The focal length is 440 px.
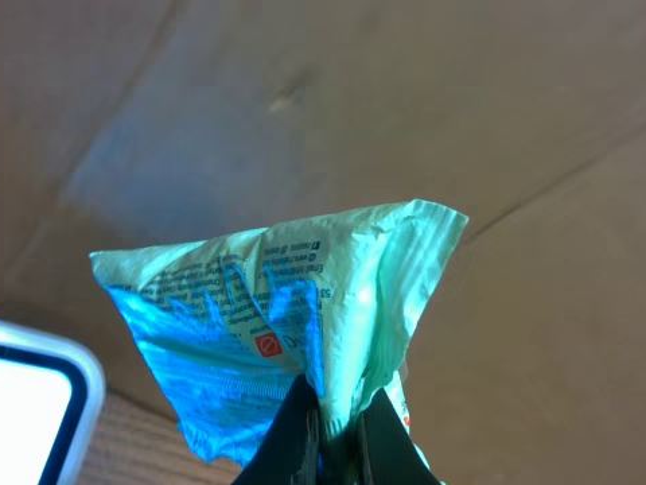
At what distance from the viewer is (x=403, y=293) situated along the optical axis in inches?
3.13

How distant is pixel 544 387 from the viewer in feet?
0.803

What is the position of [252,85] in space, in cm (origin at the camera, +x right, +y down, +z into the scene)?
(-2.6, -5.7, 16.0)

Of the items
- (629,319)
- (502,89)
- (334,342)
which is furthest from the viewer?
(629,319)

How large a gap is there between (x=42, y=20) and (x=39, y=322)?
0.566 feet

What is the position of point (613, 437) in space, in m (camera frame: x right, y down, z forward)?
(0.186, 0.125, 0.268)

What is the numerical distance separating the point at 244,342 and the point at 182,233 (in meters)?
0.122

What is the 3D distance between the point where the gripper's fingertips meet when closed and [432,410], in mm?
201

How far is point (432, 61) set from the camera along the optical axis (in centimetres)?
14.6

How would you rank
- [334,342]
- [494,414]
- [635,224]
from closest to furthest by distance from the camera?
[334,342] → [635,224] → [494,414]

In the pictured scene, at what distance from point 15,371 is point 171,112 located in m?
0.117

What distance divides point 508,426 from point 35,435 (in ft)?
0.831

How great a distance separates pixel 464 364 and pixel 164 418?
19.2 centimetres

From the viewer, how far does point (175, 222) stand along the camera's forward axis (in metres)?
0.202

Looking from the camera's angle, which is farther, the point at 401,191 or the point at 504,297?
the point at 504,297

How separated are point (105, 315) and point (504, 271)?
0.214m

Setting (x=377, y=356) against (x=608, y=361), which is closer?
(x=377, y=356)

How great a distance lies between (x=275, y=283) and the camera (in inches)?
3.43

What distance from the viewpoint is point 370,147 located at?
168 millimetres

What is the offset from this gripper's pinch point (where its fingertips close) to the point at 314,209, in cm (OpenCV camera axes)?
(-0.8, -4.9, 9.4)

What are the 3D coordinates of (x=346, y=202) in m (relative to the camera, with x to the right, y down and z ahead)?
(0.010, -0.017, 0.185)

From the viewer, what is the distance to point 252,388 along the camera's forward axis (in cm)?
10.3

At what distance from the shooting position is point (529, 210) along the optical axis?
176 millimetres

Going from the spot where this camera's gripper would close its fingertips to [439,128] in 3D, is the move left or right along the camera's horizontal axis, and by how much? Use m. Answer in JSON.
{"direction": "right", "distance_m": 0.039}

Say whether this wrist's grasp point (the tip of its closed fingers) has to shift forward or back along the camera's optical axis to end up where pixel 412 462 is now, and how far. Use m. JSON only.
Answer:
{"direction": "back", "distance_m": 0.036}

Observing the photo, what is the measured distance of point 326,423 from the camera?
0.074m

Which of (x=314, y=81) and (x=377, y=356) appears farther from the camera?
(x=314, y=81)
